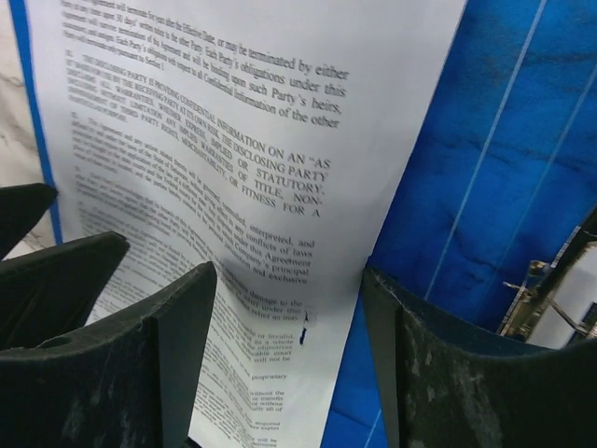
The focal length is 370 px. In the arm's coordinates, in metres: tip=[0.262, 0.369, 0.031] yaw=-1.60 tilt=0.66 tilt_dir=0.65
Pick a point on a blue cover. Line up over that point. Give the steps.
Blue cover: at (498, 186)
Going straight down, the gripper lands at: (288, 273)
Error right in the picture ≈ 0.072 m
Error up in the picture ≈ 0.040 m
Picture right, in the arm's axes = (cos(yaw), sin(yaw)) = (cos(-1.60), sin(-1.60)) = (-0.029, -1.000)
Picture up, in the arm's axes = (-sin(yaw), cos(yaw)) = (1.000, -0.029)
Move = error right × picture right + error up × picture up = 0.072 × (-0.029, -1.000) + 0.040 × (1.000, -0.029) = (0.038, -0.073) m
New position = tip + move = (0.262, 0.369) + (0.038, -0.073) = (0.300, 0.296) m
Length of the move = √(0.038² + (-0.073)²) = 0.082 m
Already lined up (within 0.02 m)? 0.082 ≥ 0.02, so no
